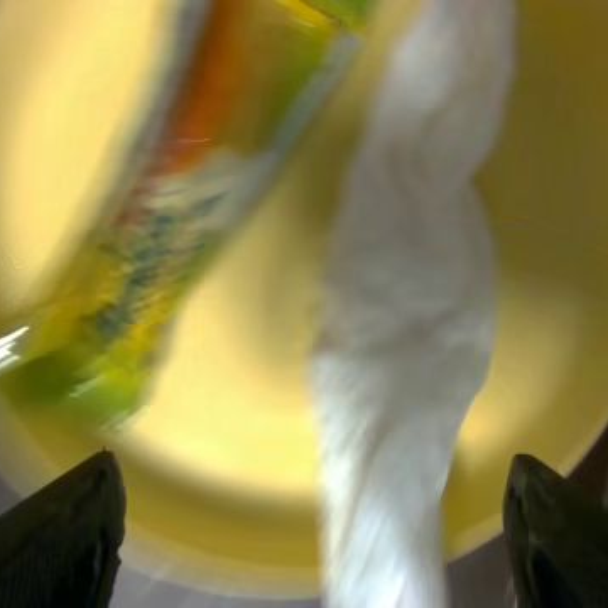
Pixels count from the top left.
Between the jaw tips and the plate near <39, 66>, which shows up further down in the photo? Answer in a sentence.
The jaw tips are further down in the photo.

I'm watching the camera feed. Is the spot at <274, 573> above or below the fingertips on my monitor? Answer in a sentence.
In the image, the spot at <274, 573> is below the fingertips.

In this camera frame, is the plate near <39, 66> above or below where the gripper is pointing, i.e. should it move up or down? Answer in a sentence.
That's a move up.

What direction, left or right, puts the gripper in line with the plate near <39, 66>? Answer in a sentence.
Pretty sure it's left.

